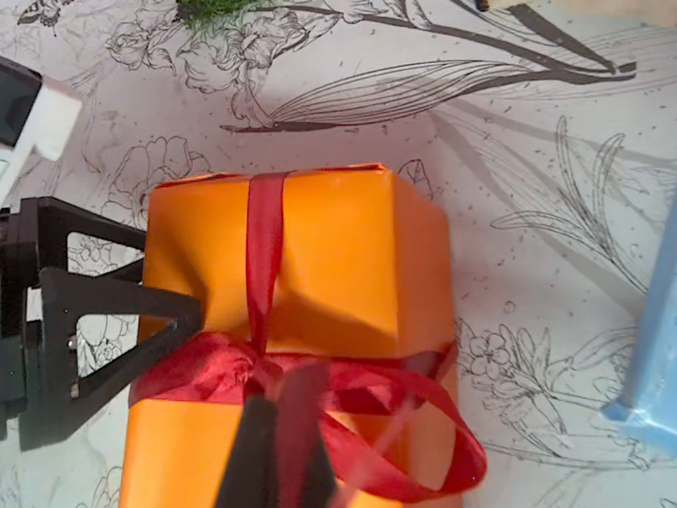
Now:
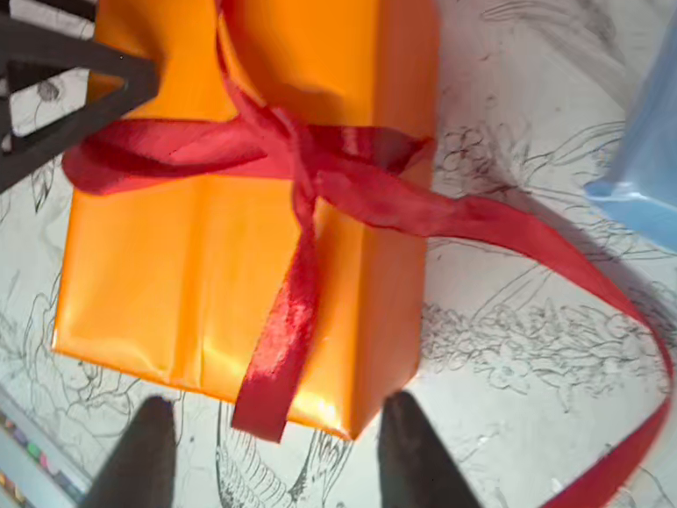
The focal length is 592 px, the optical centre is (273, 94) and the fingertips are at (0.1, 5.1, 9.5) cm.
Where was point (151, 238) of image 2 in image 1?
[200, 470]
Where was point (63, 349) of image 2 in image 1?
out of view
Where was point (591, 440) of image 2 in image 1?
out of view
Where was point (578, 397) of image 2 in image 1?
out of view
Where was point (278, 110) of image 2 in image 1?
[312, 346]
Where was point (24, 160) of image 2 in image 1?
[87, 403]
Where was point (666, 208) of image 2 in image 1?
out of view
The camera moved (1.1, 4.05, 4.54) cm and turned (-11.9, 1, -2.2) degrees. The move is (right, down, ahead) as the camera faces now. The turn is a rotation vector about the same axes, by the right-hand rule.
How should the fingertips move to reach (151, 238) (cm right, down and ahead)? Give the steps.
In image 1: (200, 470)
Lens distortion: small, but non-square pixels can throw off triangulation
Depth by eye ≈ 24.4 cm
Right of the camera ≈ -5.1 cm
Down from the camera ≈ 5.5 cm
Offset = (right, down, depth) - fingertips = (-5.1, 5.5, 24.4) - (0.1, 5.1, 9.5) = (-5.2, 0.4, 14.9) cm
Would the fingertips close on that exact spot? no
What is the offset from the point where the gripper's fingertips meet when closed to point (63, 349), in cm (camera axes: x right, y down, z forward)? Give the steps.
In image 1: out of view, so can't triangulate
Depth by eye ≈ 25.6 cm
Right of the camera ≈ -9.1 cm
Down from the camera ≈ 10.3 cm
Offset = (right, down, depth) - fingertips = (-9.1, 10.3, 25.6) - (0.1, 5.1, 9.5) = (-9.2, 5.2, 16.1) cm
Would the fingertips close on that exact spot? no
